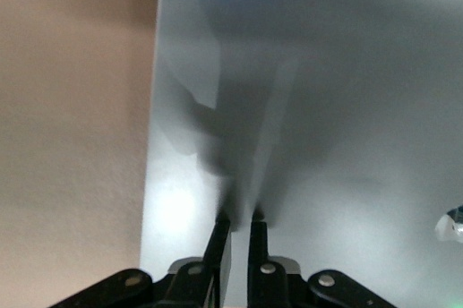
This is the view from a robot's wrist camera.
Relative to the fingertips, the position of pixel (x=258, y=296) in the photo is lower.
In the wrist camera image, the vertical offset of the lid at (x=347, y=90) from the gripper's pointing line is 73 mm up.
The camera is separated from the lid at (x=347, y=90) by 127 mm.
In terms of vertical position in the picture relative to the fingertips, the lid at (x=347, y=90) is further up.
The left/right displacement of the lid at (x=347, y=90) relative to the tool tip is 42 mm right.
